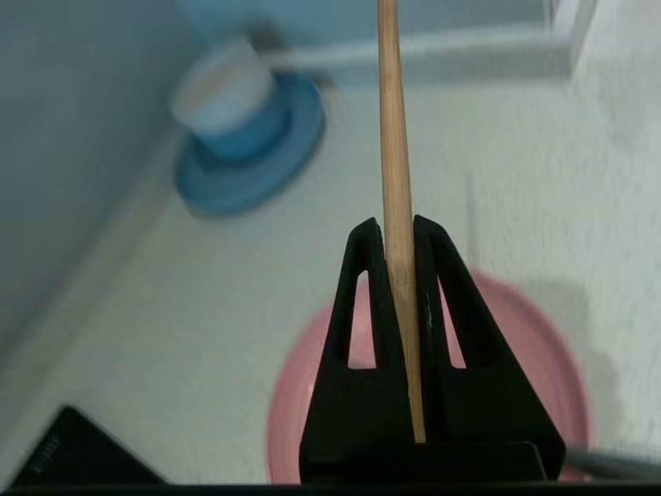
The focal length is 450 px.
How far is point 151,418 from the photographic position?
365 mm

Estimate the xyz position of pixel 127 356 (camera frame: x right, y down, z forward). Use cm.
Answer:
(-18.4, 9.9, 41.2)

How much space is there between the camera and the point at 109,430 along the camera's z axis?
38.0 cm

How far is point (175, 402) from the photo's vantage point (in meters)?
0.363

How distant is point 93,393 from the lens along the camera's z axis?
40.9 cm

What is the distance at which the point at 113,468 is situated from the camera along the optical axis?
13.61 inches

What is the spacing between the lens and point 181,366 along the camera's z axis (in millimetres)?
378

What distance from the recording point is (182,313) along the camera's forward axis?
0.409m

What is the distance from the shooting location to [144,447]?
13.94 inches
